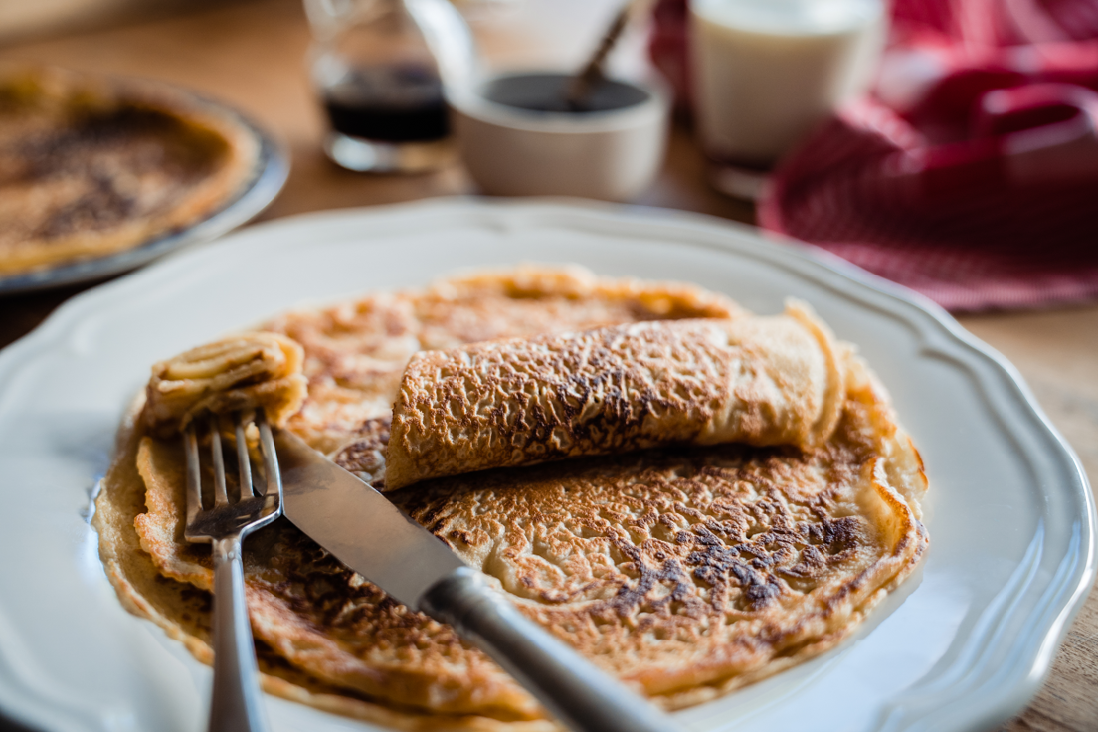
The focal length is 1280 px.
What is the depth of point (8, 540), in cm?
31.6
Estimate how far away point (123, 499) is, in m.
0.338
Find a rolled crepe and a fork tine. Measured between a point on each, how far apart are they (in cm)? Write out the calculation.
Rolled crepe: at (616, 393), depth ≈ 34.7 cm
Fork tine: at (192, 474), depth ≈ 33.7 cm
Offset across the image ≈ 11.4 cm
Depth offset = 34.7 - 33.7 = 1.0 cm
Total distance = √(offset across the image² + depth offset²) = √(11.4² + 1.0²) = 11.4 cm
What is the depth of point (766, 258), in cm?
43.7
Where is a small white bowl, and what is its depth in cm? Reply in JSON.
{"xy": [561, 137], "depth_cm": 49.5}
